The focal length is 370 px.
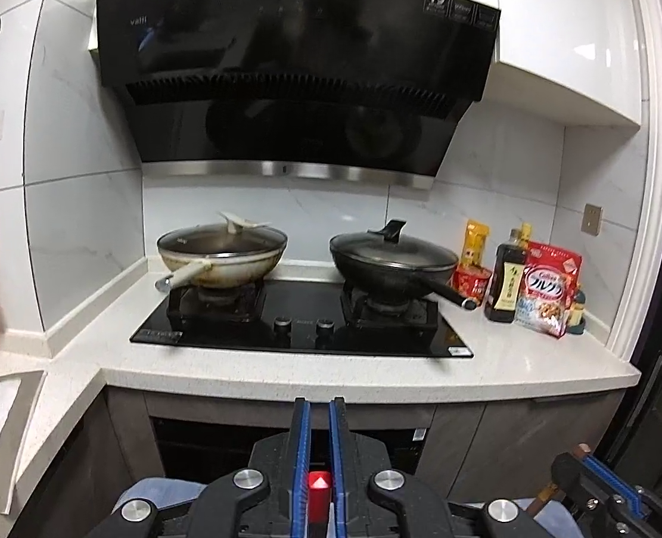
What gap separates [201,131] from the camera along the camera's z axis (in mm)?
925

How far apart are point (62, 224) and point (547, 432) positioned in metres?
1.253

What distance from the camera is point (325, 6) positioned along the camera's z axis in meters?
0.620

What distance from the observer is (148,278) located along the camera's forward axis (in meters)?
1.074

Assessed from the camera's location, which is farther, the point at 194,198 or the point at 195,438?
the point at 194,198

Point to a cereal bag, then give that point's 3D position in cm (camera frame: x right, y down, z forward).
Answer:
(551, 295), at (63.6, 6.0, 92.0)

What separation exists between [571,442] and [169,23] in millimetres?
1440

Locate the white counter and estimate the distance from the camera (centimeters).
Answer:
(378, 370), 69.5 centimeters

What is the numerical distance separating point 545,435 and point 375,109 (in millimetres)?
950

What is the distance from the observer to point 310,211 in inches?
44.88

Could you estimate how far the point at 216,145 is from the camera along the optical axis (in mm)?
968

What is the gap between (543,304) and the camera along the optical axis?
0.930 metres

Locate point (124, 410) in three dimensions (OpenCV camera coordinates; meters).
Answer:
(-0.431, 0.285, 0.634)

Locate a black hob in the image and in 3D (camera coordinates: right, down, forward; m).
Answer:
(301, 331), at (-0.067, 0.140, 0.814)

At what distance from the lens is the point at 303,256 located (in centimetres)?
118.1

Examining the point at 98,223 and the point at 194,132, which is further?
the point at 194,132

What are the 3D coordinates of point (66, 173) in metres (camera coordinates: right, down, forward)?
(-0.574, -0.231, 0.635)

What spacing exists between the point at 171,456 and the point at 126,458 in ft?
0.407

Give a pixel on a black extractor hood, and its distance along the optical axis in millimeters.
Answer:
[295,75], 767 millimeters

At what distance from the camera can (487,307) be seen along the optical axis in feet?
3.311

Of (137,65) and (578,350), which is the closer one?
(137,65)
